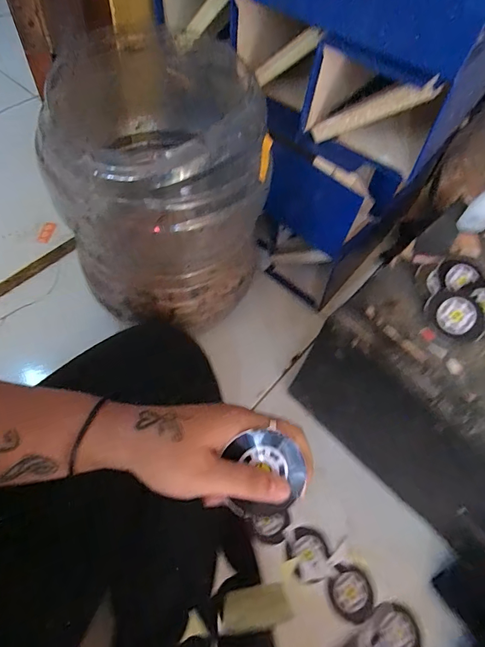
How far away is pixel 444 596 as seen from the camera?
0.47 meters

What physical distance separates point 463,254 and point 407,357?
159mm

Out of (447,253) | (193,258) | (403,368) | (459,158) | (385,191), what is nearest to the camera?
(403,368)

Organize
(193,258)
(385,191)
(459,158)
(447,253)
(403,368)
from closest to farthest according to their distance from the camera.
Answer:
1. (403,368)
2. (193,258)
3. (447,253)
4. (385,191)
5. (459,158)

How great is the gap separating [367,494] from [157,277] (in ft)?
1.19

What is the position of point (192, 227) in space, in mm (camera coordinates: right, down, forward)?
(-47, -91, 365)

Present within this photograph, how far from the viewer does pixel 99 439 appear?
0.827 ft

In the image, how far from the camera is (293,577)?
0.47 m

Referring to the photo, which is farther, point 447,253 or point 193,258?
point 447,253

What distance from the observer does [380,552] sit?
0.49 m

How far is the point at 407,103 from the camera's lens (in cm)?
37.2

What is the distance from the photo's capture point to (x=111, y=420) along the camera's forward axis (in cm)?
25.6

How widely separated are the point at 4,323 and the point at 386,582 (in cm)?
58.9

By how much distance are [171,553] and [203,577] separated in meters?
0.04

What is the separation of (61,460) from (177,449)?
0.09 meters

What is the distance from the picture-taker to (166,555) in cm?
44.4

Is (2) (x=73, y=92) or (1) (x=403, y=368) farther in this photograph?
(2) (x=73, y=92)

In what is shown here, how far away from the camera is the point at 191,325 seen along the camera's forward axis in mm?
512

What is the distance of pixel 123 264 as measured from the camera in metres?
0.41

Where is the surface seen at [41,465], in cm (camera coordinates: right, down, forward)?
(-13.2, 9.1, 27.0)

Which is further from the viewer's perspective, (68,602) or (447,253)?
(447,253)

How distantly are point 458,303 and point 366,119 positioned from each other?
0.21 meters

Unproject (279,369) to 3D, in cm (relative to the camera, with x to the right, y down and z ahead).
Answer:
(5.2, 6.2, 58.4)
